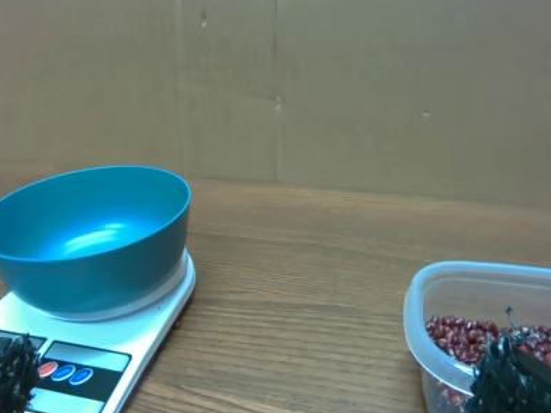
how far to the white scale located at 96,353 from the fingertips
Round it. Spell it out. Twenty-eight centimetres
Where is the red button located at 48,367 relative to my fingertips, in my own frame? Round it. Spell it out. Fifteen centimetres to the left; seventeen centimetres down; seventeen centimetres forward
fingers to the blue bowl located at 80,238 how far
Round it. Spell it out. Thirty-eight centimetres
